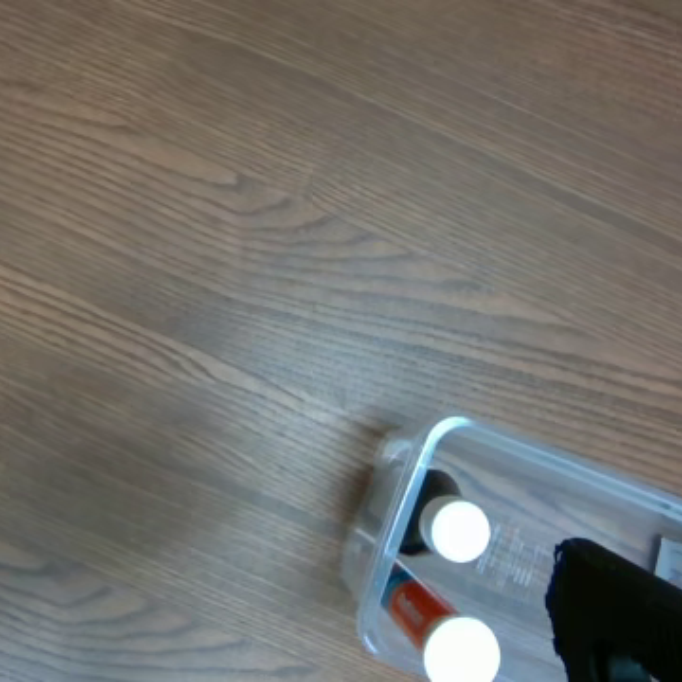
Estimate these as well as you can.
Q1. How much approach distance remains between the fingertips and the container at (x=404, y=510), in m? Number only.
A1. 0.181

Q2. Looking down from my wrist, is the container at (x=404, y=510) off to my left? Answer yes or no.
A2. no

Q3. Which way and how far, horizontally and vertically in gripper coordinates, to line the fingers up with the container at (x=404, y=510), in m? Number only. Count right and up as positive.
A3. [0.079, -0.149]

